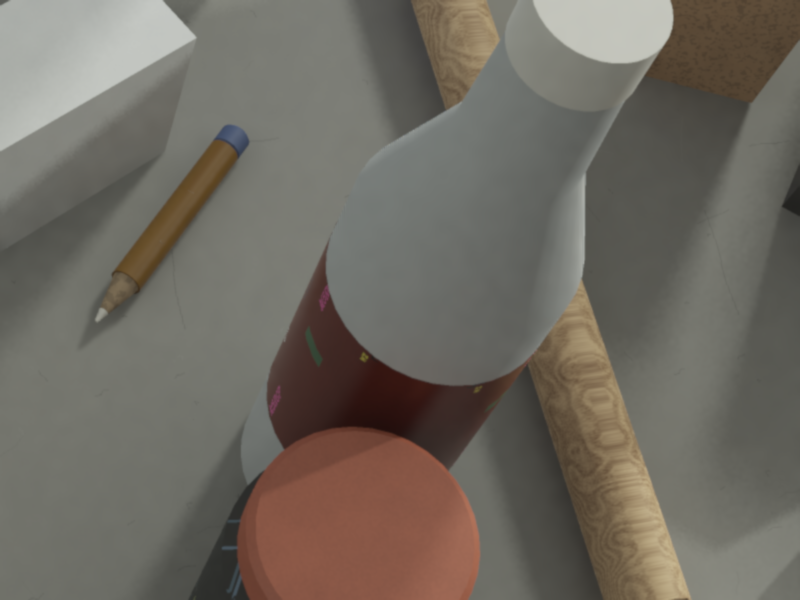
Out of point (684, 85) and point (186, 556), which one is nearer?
point (186, 556)

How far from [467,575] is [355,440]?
0.141 feet

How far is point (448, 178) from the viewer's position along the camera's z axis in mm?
405

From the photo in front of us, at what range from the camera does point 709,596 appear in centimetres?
57.0

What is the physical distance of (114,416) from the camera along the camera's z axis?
0.546 m

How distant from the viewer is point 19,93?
517mm

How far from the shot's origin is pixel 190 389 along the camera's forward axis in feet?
1.828

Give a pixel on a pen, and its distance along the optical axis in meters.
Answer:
(174, 217), 0.572 meters

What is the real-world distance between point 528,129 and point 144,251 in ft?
0.699

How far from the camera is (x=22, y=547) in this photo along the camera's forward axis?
52.0 cm

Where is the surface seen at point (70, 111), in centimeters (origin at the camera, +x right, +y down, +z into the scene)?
(-9.4, -5.4, 51.9)

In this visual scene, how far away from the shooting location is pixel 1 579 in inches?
20.24

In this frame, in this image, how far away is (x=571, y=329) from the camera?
573mm

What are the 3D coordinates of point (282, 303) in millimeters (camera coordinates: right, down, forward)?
(-37, 1, 580)

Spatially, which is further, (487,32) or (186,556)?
(487,32)

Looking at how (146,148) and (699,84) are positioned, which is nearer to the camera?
(146,148)

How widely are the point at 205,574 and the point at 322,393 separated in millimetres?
56

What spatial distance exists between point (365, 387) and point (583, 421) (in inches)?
4.79
